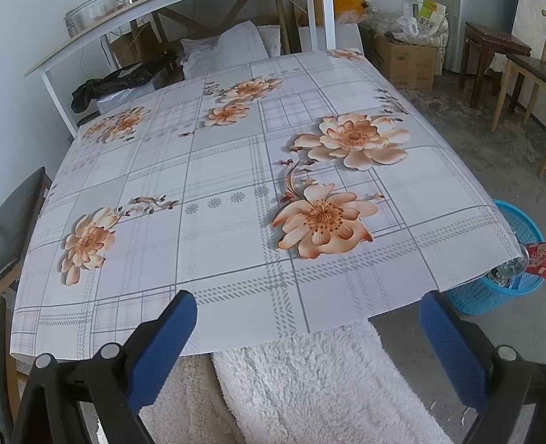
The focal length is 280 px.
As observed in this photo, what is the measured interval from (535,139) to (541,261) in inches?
43.24

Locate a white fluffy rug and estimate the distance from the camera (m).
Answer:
[327,411], 0.154 m

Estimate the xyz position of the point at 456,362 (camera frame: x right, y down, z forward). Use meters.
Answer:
(0.056, 0.045, 0.065)

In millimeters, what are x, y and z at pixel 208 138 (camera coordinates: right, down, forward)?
(-90, -114, 363)

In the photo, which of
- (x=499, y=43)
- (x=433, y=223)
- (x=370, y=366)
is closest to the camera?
(x=370, y=366)

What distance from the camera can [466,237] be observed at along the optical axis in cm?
19.1

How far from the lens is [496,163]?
0.838 metres

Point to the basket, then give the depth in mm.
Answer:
[522,227], 457 mm

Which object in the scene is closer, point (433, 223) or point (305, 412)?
point (305, 412)

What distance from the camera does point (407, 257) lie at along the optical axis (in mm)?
195

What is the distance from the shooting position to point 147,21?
1430 millimetres

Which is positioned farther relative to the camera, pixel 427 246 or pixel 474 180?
pixel 474 180

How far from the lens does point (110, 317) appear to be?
211 millimetres

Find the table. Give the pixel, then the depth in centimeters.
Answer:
(224, 195), 28.0 centimeters

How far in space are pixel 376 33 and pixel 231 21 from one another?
878 millimetres

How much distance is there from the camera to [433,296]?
88 mm

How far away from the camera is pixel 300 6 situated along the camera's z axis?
1.421 metres

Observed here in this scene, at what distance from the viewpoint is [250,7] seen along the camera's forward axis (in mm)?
1456

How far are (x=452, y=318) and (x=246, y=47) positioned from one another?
1.444 metres

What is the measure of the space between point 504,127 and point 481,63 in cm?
35.3
